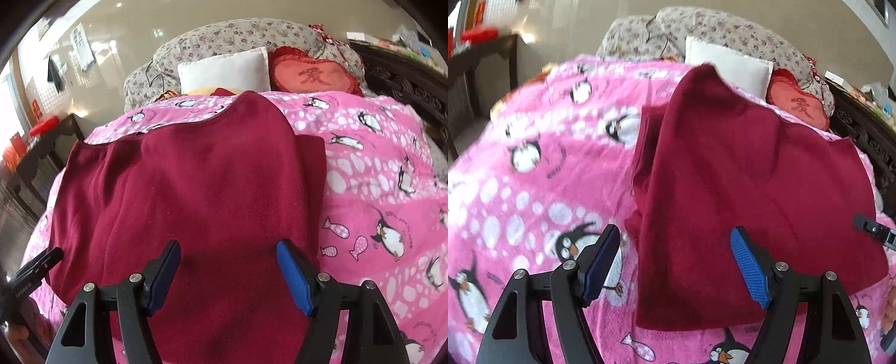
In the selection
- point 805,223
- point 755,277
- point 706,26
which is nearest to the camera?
point 755,277

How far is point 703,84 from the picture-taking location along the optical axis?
181 mm

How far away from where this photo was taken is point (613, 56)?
69.5 centimetres

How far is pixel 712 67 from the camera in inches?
7.26

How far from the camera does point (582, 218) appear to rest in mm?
125

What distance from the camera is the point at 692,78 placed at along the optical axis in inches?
6.84

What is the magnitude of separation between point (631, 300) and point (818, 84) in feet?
4.082

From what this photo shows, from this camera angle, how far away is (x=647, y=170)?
14.9 centimetres

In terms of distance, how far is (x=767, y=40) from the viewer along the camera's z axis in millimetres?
631

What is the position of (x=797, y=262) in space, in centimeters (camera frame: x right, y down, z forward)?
(10.4, 6.7, 11.8)

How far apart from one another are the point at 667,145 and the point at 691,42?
0.766 meters

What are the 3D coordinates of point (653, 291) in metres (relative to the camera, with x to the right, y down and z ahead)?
(-0.011, 0.064, 0.095)

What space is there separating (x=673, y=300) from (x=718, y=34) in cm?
94.2

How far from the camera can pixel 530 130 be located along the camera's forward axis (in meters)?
0.184

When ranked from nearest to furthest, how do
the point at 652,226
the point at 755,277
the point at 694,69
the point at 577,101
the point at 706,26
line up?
1. the point at 755,277
2. the point at 652,226
3. the point at 694,69
4. the point at 577,101
5. the point at 706,26

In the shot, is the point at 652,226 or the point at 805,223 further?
the point at 805,223

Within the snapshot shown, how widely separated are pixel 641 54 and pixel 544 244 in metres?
0.826

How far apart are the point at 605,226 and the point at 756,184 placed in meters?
0.131

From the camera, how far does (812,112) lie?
64.8cm

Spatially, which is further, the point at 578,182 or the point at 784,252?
the point at 578,182

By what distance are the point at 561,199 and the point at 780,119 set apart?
0.876ft

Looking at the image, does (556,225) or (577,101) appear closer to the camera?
(556,225)

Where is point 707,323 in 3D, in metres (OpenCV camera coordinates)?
(0.022, 0.090, 0.092)
